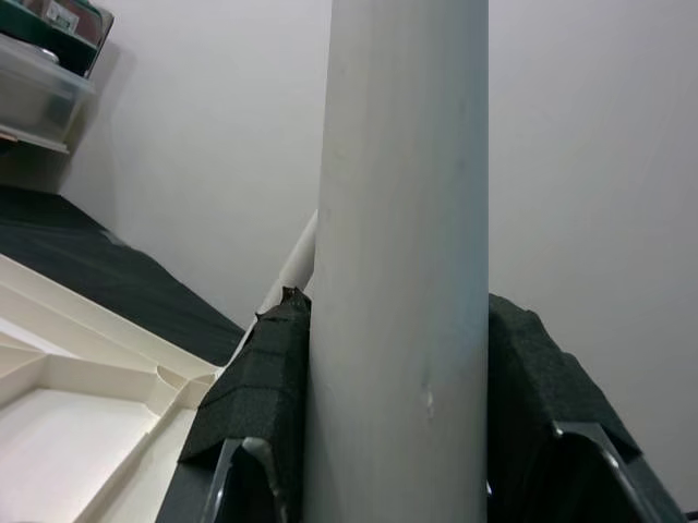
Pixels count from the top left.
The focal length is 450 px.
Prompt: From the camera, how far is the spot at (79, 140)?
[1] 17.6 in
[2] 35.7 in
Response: 2

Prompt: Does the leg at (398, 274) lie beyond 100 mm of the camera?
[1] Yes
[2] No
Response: 2

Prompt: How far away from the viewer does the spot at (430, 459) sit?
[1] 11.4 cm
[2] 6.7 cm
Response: 2

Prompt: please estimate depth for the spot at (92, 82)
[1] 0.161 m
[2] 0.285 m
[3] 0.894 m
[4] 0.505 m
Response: 3

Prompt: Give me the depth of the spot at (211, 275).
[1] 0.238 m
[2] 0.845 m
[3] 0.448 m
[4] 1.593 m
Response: 2

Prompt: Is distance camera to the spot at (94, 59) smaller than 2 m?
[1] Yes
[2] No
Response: 1

